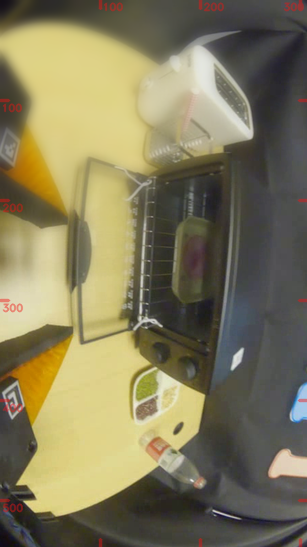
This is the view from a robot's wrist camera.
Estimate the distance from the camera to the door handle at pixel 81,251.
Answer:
Maybe 10.6 inches.
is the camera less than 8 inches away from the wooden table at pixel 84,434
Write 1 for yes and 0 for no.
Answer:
0
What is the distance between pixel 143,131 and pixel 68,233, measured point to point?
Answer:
Around 10.1 inches.
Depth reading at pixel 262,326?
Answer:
Somewhere near 20.1 inches.
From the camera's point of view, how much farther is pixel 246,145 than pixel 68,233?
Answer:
Close to 8.0 inches.
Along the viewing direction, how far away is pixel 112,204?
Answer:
13.4 inches from the camera.
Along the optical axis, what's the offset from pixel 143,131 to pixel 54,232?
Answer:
Close to -3.4 inches.
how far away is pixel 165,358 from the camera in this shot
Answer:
Somewhere near 13.2 inches.
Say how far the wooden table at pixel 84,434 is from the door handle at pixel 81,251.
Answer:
Best guess: 14.4 inches.
